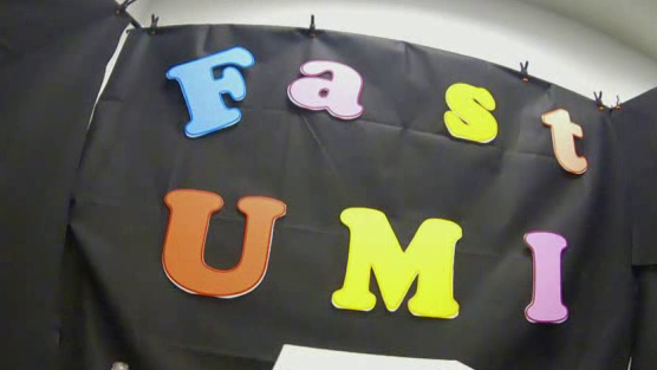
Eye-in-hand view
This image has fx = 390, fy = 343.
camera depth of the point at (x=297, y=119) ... 104.3 centimeters.
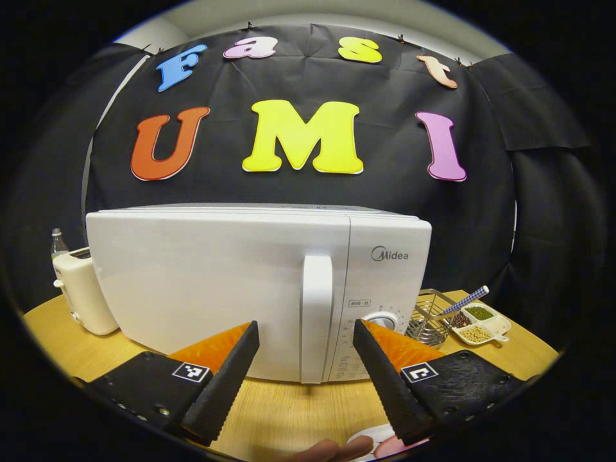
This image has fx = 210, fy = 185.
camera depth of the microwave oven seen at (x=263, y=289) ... 15.1 centimeters.
